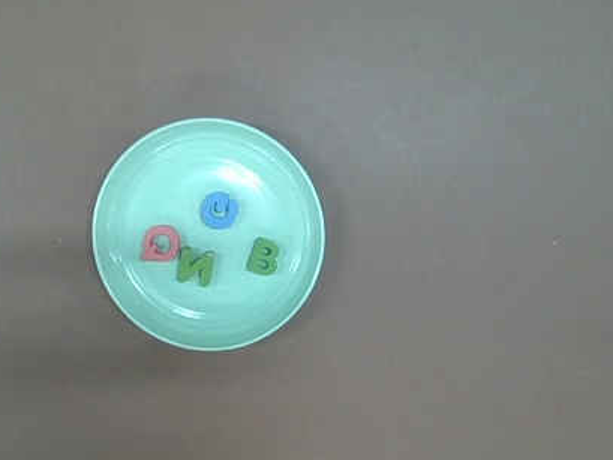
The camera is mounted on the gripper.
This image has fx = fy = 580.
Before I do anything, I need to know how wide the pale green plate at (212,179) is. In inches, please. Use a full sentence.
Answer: In reality, the pale green plate at (212,179) is 7.8 in wide.
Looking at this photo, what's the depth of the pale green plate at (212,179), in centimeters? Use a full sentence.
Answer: The pale green plate at (212,179) has a depth from the camera of 50.3 cm.
